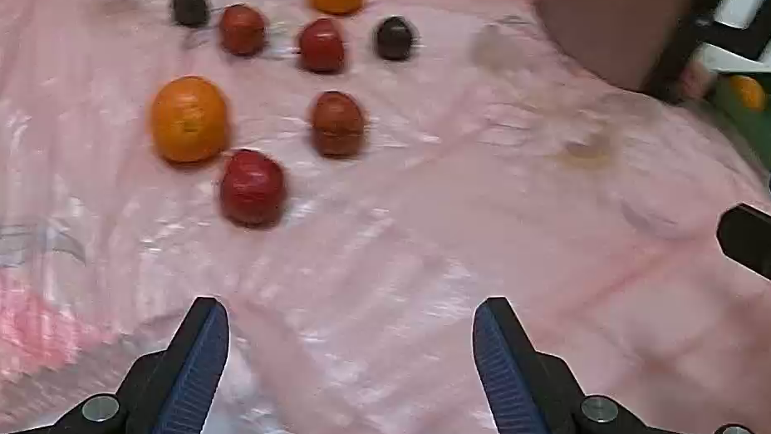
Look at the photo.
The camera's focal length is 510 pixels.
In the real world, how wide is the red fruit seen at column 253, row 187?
3.0cm
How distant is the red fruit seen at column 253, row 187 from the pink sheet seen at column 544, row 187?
15.3cm
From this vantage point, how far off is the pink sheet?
26.3cm
